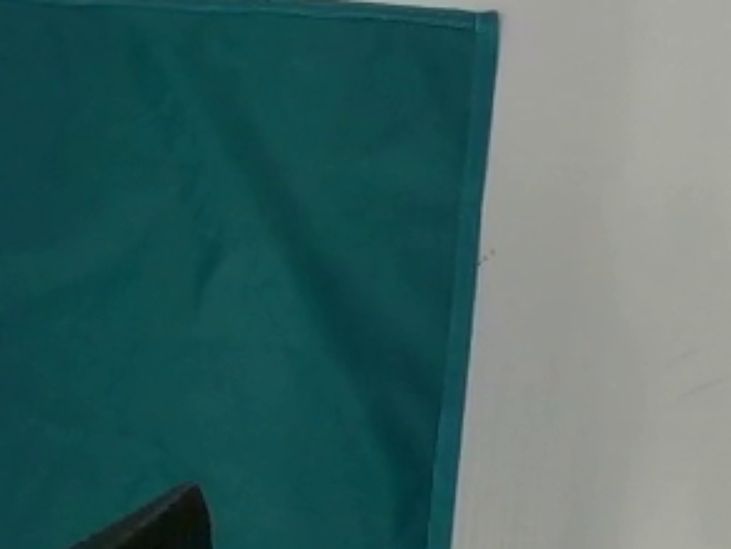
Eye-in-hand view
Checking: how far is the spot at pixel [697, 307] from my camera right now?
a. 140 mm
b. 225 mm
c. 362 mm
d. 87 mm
c
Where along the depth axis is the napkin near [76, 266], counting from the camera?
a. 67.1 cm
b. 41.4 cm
b
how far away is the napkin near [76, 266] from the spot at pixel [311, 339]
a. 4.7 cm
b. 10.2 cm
b
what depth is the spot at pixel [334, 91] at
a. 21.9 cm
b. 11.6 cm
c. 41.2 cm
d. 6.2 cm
c
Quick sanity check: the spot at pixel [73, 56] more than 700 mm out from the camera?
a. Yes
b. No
b
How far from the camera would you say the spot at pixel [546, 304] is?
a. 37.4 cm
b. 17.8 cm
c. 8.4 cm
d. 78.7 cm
a
